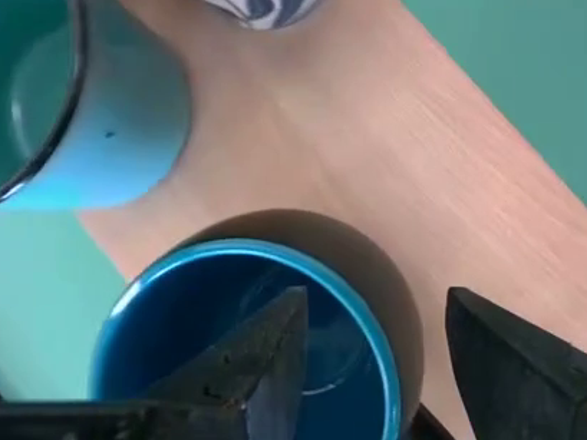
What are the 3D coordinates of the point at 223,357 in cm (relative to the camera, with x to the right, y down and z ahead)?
(-1.0, 2.1, 7.1)

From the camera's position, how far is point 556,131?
13.09 inches

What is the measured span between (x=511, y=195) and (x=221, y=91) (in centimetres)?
15.0

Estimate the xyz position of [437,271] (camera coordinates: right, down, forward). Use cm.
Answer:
(6.9, 2.5, 21.6)

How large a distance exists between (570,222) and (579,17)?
217 millimetres

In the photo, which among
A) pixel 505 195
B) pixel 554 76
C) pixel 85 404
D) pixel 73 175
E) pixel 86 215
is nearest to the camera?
pixel 85 404

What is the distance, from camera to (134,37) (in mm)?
189

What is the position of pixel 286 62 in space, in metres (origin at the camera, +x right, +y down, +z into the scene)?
(-0.003, -0.078, 0.231)

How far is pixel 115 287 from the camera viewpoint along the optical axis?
0.407 metres

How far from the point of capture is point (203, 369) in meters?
0.067

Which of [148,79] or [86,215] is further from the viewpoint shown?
[86,215]

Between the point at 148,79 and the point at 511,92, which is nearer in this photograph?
the point at 148,79

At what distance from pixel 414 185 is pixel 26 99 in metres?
0.207

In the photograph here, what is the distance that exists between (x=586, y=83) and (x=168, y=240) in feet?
1.034

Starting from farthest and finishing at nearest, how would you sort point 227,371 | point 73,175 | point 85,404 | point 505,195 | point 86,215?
point 86,215 → point 505,195 → point 73,175 → point 227,371 → point 85,404

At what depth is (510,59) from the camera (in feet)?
1.113

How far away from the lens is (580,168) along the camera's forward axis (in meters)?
0.329

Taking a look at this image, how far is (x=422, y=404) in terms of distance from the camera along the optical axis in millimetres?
217

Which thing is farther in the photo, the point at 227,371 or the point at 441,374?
the point at 441,374

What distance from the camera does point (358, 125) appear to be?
0.224 m

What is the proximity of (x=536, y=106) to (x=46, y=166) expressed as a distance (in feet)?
1.069

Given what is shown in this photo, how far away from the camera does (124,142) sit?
0.188m
